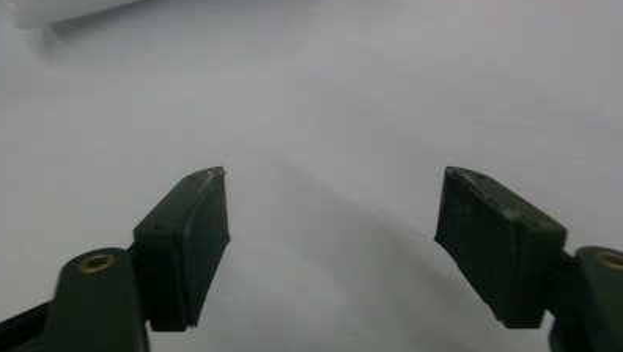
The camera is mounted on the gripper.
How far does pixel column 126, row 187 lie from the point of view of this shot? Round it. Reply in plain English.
Its depth is about 15 cm.

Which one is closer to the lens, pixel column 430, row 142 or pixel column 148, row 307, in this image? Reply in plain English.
That's pixel column 148, row 307.

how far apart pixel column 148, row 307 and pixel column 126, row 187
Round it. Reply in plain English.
Around 10 cm, point to point.

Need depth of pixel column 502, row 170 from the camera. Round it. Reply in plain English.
The depth is 14 cm.

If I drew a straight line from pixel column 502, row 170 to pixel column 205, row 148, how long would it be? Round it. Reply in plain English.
About 13 cm, straight-line.

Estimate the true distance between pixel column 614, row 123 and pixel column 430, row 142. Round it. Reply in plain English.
7 cm or so.

